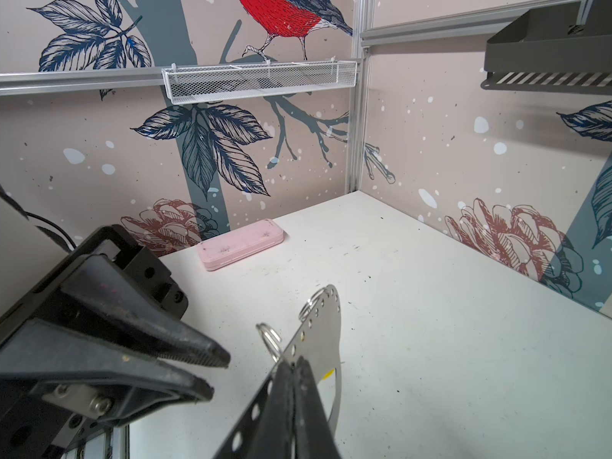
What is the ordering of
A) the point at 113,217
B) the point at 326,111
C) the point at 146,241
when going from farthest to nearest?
the point at 326,111, the point at 146,241, the point at 113,217

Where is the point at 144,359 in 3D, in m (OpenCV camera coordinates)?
(-0.061, 0.045, 0.094)

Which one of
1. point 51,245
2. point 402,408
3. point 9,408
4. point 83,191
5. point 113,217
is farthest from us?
point 113,217

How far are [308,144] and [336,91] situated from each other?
0.545 feet

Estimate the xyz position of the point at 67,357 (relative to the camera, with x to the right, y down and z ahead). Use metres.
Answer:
(-0.090, 0.045, 0.093)

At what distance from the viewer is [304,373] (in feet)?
0.277

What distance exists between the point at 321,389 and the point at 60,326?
0.330 meters

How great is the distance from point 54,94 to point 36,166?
0.455 ft

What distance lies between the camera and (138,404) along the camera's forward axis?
118 mm

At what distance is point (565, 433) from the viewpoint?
323 mm

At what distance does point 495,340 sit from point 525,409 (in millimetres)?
94

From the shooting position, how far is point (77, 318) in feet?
0.385

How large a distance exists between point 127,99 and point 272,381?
64.3 centimetres

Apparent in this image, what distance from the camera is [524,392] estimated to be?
0.360m

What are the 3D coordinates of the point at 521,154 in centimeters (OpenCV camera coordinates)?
(42.2, -13.9, 52.8)

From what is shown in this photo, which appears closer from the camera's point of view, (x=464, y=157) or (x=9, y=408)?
(x=9, y=408)

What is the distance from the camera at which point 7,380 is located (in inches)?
3.67

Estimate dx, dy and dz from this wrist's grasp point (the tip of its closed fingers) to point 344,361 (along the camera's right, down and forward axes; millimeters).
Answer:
(62, 137, 300)

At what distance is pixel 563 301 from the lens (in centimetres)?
48.4

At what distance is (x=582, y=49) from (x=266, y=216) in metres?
0.692

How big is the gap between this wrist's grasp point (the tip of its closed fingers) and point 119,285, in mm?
86

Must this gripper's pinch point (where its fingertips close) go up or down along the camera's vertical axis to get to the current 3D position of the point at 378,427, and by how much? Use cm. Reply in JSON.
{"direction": "down", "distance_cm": 17.9}

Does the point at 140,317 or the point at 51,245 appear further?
the point at 51,245

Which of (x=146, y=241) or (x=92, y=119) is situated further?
(x=146, y=241)

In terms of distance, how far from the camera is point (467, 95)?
0.577 meters

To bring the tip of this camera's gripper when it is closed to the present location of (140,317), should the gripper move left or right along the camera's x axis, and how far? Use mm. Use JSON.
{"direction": "left", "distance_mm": 64}

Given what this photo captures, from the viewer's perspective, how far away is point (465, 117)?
0.592 metres
